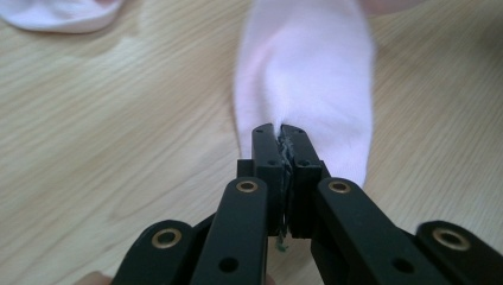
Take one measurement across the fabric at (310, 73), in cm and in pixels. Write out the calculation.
Real span ≈ 7.6 cm
Opposite edges: (238, 55), (371, 88)
Apparent span = sqrt((371 - 238)^2 + (88 - 55)^2) = 137 px
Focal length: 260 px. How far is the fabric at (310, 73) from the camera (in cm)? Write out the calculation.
Depth = focal length * real span / apparent span = 260 * 7.6 / 137 = 14.4 cm
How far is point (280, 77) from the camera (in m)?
0.127
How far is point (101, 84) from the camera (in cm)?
12.8
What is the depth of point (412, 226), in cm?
11.0
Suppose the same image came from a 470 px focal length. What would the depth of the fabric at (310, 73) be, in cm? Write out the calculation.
Depth = focal length * real span / apparent span = 470 * 7.6 / 137 = 26.1 cm
